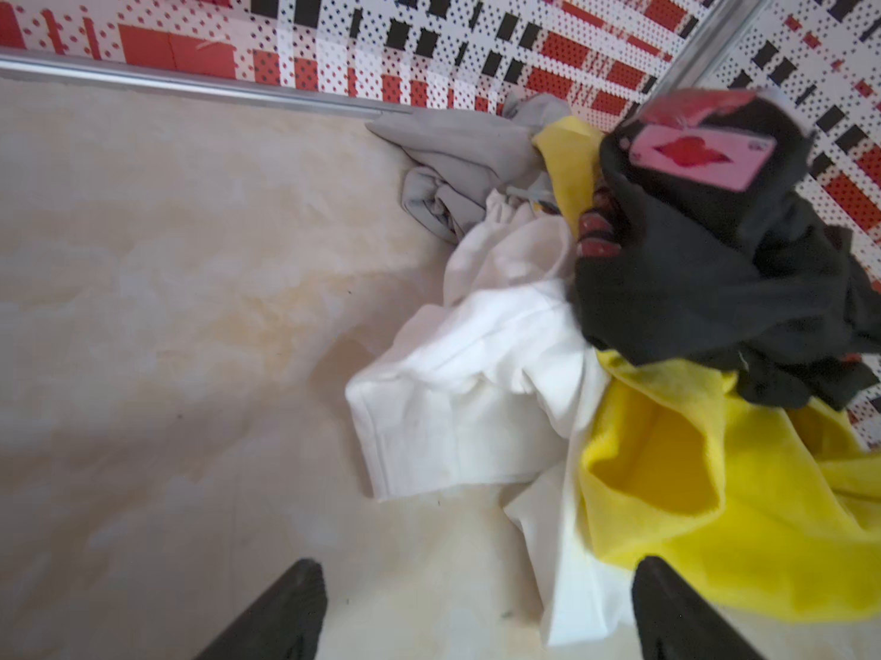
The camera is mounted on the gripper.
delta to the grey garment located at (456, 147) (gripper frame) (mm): 12 left, 82 up, 261 forward
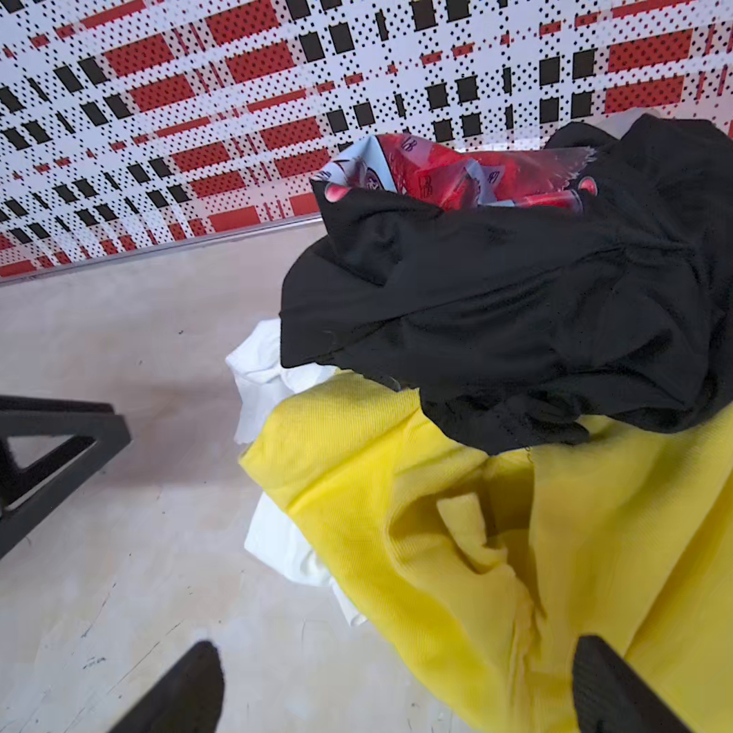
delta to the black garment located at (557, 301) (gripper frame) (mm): 66 right, 37 up, 125 forward
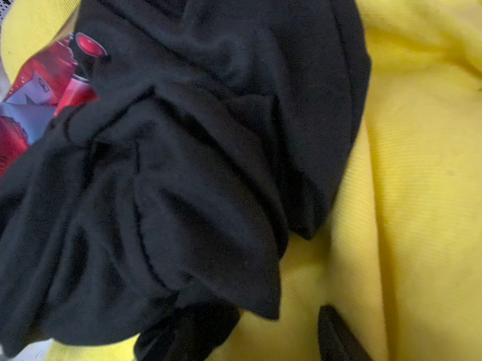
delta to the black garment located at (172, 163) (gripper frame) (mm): 23 left, 63 up, 0 forward
